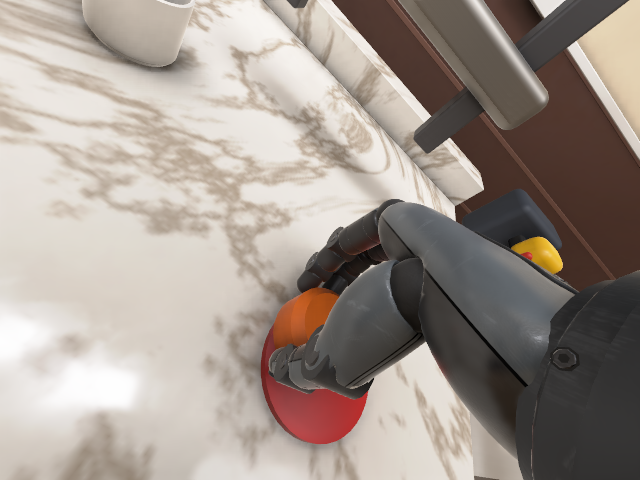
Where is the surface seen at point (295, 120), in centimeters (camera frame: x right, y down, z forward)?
(-3.0, -14.6, 32.2)

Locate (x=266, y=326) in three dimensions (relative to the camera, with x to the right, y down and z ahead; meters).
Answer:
(-0.036, 0.059, 0.180)

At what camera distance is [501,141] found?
0.622 metres

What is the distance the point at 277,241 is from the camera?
0.220 metres

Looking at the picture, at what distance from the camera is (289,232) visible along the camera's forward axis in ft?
0.763

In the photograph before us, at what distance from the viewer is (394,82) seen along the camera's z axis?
45.8 centimetres

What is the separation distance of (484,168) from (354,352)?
74.4 cm

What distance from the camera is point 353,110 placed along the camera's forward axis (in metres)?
0.448

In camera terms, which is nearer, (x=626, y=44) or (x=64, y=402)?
(x=64, y=402)

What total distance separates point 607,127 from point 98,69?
0.842 meters

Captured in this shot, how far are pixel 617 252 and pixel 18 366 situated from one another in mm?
1085

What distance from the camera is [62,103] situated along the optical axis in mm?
166

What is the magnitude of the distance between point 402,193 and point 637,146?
1.830 ft

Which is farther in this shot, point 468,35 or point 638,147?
point 638,147

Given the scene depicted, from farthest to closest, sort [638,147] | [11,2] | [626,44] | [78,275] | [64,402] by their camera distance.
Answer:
1. [638,147]
2. [626,44]
3. [11,2]
4. [78,275]
5. [64,402]

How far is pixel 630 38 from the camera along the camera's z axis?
1.544ft

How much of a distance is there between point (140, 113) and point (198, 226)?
0.098m

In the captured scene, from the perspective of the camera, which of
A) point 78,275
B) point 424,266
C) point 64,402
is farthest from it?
point 78,275

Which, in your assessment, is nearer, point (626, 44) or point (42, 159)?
point (42, 159)

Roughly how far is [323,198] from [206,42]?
210mm

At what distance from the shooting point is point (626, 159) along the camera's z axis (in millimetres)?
570

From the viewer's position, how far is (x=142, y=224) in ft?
0.532

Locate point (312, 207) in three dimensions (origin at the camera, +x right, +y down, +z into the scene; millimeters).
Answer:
(-8, -33, 267)
